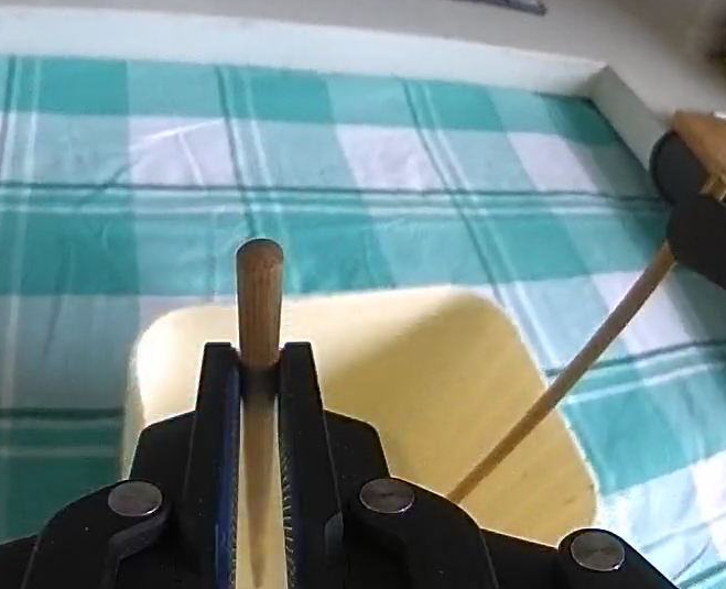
How far away does the cream utensil holder at <489, 377> sit from the point where this was shot?
=> 0.294 meters.
Which of the two, the spot at pixel <577, 286> or the spot at pixel <71, 470>, is further from the camera?
=> The spot at pixel <577, 286>.
In this picture, how far from the camera is the spot at pixel <499, 364>?
=> 0.292 meters.
The spot at pixel <105, 444> further away than the spot at pixel <561, 433>? (Y/N)
=> Y.
Is the camera more than 0.2 meters away from the spot at pixel <363, 340>? (Y/N)
=> Y.
the depth at the spot at pixel <4, 363>?
=> 0.334 meters.
